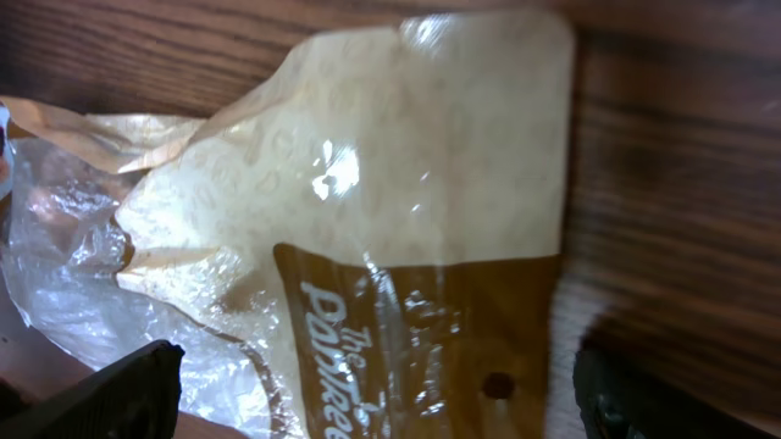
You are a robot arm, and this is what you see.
**Across and up/down, how far is the bag at (x=403, y=183) from where the TCP is pointing? Measure in cm. No need to be exact. Spell it out.**
right zero centimetres / up five centimetres

